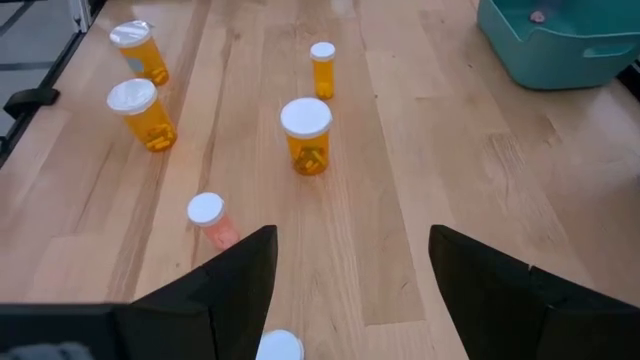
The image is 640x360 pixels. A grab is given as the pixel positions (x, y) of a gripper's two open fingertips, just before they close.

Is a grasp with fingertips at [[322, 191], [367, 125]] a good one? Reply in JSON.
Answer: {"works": false, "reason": "misses"}

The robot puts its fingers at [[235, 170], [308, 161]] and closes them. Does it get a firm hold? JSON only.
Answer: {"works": false, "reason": "finger_hits_object"}

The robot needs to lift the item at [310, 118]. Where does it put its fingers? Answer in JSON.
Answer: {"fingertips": [[273, 142], [343, 135]]}

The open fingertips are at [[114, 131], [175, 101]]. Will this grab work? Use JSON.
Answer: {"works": true}

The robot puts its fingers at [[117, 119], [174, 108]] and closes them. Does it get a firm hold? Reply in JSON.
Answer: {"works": true}

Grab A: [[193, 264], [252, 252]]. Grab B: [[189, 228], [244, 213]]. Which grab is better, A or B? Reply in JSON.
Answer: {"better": "B", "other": "slips"}

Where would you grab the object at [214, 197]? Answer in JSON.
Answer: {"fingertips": [[190, 244], [243, 210]]}

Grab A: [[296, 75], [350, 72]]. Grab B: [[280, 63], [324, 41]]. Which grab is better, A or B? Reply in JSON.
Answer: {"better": "A", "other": "misses"}

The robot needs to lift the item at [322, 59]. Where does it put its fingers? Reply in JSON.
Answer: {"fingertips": [[302, 73], [343, 71]]}

